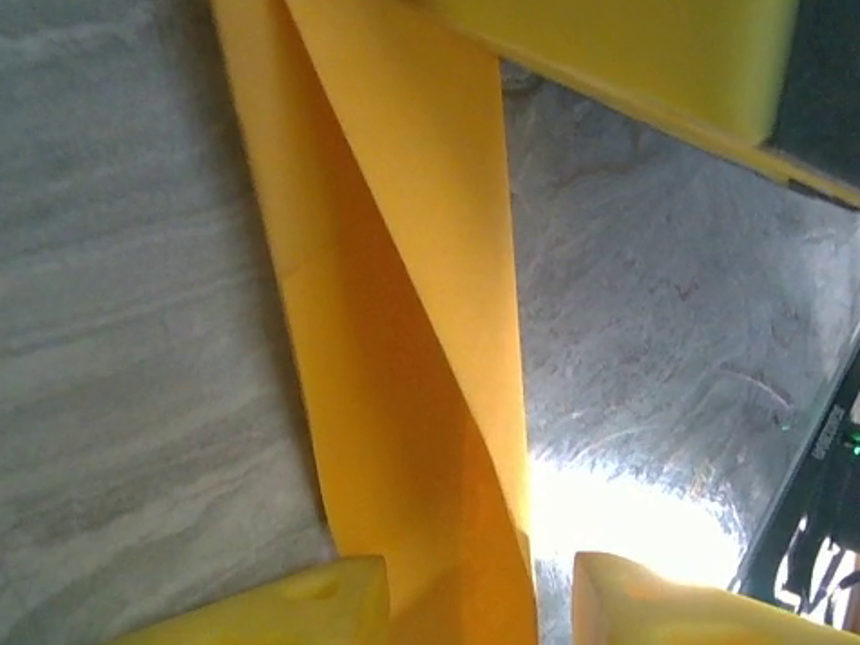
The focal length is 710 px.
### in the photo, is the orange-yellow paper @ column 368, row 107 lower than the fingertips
no

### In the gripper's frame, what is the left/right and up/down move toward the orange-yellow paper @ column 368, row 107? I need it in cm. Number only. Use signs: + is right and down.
(-1.2, -6.0)

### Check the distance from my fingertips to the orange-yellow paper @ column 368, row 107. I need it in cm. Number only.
6.2

